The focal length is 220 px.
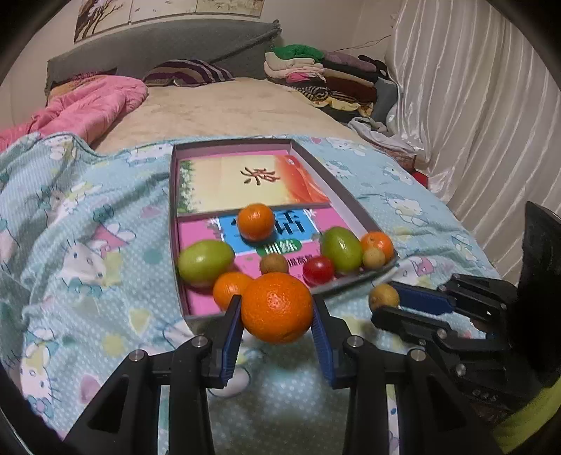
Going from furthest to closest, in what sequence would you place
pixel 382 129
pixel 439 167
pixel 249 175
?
1. pixel 382 129
2. pixel 439 167
3. pixel 249 175

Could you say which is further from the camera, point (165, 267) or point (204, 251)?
point (165, 267)

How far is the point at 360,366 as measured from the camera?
0.064 metres

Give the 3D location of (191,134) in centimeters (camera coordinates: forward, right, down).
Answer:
(41.3, -19.6, -25.1)

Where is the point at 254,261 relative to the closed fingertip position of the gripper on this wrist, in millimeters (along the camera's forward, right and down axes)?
(85, -24, -18)

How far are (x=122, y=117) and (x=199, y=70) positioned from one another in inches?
29.96

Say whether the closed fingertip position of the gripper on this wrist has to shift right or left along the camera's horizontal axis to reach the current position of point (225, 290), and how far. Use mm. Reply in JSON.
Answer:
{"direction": "left", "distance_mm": 40}

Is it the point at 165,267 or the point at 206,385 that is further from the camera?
the point at 165,267

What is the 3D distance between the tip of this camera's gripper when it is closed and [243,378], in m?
0.073

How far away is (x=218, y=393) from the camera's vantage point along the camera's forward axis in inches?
4.93

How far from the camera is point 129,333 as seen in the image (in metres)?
0.137

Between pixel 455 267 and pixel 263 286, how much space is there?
0.330 metres

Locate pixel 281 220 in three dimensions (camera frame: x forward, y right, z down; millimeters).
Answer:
(262, 3, -30)

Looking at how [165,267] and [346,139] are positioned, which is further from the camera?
[346,139]

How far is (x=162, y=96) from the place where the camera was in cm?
73.8

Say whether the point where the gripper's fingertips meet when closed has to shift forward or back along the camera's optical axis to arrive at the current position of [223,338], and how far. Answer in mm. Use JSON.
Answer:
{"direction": "back", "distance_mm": 49}

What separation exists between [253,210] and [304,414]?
0.193 m

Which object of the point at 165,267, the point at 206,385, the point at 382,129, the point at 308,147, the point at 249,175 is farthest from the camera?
the point at 382,129

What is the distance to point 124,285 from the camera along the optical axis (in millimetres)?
164

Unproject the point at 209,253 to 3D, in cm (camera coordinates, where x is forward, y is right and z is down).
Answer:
(17.0, -5.7, 0.7)

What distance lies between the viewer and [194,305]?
0.560ft

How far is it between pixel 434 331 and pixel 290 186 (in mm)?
257

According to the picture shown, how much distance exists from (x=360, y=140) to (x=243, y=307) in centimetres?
70.5

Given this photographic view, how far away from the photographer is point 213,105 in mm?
616

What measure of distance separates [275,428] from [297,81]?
170.8 cm

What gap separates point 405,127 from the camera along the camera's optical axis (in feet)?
4.339

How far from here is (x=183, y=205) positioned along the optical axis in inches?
9.33
